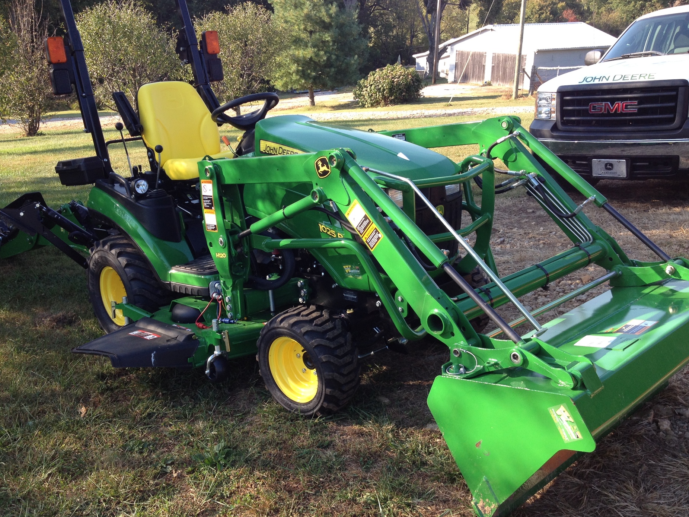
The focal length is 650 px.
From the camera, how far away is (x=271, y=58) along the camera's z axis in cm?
2787

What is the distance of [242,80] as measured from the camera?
27.4 metres

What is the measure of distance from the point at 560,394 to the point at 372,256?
3.81 feet

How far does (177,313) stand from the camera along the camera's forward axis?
3.93 m

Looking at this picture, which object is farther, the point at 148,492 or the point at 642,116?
the point at 642,116

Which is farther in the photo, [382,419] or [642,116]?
[642,116]

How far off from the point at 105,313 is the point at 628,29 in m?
7.02

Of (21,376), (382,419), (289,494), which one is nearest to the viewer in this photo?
(289,494)

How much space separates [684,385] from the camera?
11.5 ft

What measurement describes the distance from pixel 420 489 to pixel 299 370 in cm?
100

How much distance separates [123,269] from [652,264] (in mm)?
3184

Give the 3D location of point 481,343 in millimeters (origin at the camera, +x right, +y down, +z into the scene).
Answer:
(566, 353, 2694)

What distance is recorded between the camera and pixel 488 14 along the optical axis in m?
52.8

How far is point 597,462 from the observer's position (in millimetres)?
2906

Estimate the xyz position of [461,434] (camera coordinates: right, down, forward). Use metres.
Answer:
(0.46, 0.69, 2.54)

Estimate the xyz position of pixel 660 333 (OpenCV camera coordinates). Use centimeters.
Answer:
(135, 32, 280)

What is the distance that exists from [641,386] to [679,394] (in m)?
1.00

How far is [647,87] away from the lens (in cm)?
667

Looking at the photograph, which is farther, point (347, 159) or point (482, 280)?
point (482, 280)

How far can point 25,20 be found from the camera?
2041cm

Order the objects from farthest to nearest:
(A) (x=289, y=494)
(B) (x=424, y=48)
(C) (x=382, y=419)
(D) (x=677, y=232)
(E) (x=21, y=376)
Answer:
(B) (x=424, y=48), (D) (x=677, y=232), (E) (x=21, y=376), (C) (x=382, y=419), (A) (x=289, y=494)

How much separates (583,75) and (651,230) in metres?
1.96

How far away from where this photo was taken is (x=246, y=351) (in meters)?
3.67
